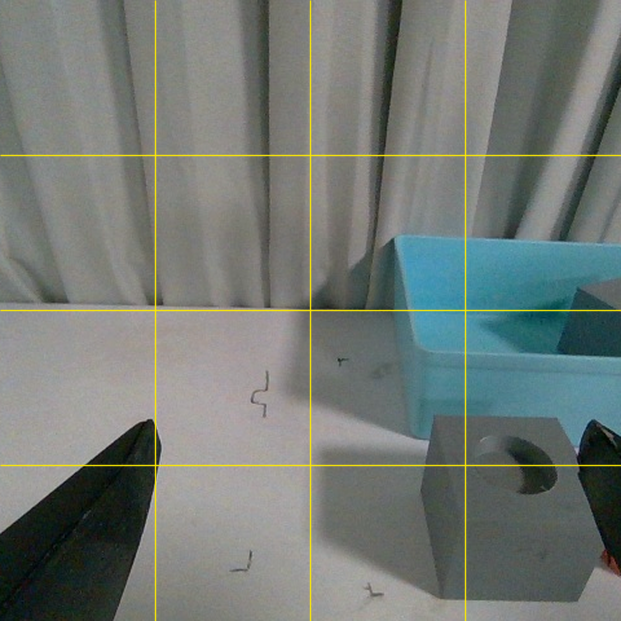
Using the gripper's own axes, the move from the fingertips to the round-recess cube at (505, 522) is 10.3 centimetres right, 18.0 centimetres down and 12.0 centimetres forward.
